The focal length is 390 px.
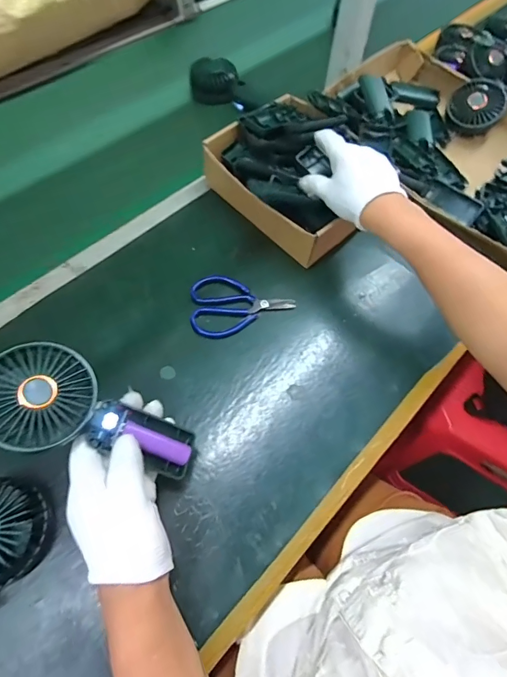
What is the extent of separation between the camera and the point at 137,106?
0.81m

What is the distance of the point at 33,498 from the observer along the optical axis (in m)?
0.37

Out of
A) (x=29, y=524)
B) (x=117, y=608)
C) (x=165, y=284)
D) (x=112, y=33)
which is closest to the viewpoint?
(x=117, y=608)

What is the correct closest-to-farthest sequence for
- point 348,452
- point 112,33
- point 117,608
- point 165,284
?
point 117,608 → point 348,452 → point 165,284 → point 112,33

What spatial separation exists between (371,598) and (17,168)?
87.2 cm

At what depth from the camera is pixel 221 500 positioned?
405 millimetres

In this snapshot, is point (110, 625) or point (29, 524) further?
point (29, 524)

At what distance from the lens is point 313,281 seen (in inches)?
20.41

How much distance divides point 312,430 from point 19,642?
0.32 metres

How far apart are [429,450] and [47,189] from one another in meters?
0.93

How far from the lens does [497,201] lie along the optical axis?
0.54 metres

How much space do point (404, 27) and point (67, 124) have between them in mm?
1627

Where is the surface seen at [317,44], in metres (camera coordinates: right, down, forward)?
(0.120, -0.546, 0.699)

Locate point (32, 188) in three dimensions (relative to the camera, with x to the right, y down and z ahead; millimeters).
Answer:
(-439, -299, 763)

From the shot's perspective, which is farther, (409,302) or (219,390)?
(409,302)

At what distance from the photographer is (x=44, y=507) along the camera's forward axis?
376 mm

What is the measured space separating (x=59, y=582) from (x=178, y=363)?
22.8cm

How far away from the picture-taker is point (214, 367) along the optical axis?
462mm

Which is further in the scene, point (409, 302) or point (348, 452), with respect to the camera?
point (409, 302)

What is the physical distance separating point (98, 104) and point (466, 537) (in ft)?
3.07

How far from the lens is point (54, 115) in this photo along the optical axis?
30.16 inches

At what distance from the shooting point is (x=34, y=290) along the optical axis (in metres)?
0.49

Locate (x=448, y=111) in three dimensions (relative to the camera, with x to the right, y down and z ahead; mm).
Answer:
(323, -377, 632)
